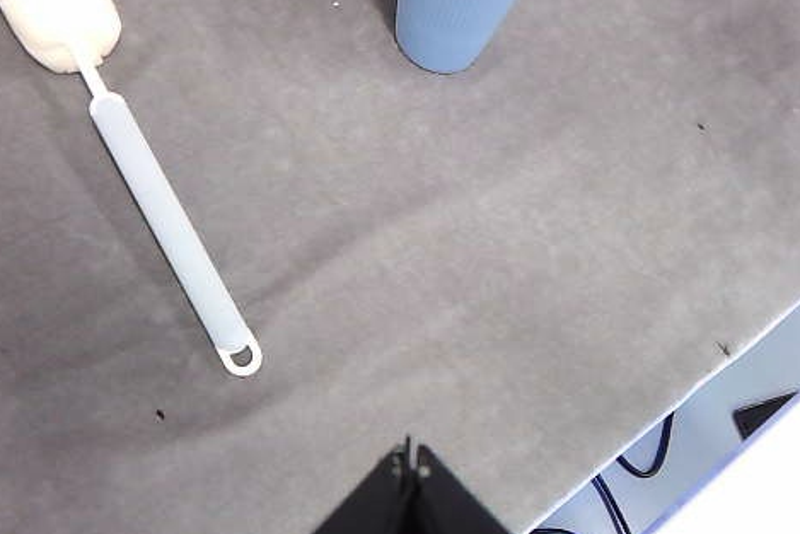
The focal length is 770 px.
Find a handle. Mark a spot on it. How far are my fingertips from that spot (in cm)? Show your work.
Where the fingertips would meet: pixel (410, 471), depth ≈ 13.3 cm
Handle: pixel (137, 164), depth ≈ 39.9 cm
Forward = object depth - fingertip depth = 39.9 - 13.3 = 26.6 cm
Right of the fingertips ≈ -14.0 cm
Down from the fingertips ≈ -10.4 cm
Total distance = √(forward² + right² + down²) = √(26.6² + (-14.0)² + (-10.4)²) = 31.8 cm
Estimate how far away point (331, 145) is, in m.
0.45
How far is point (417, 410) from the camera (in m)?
0.40
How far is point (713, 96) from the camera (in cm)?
53.7
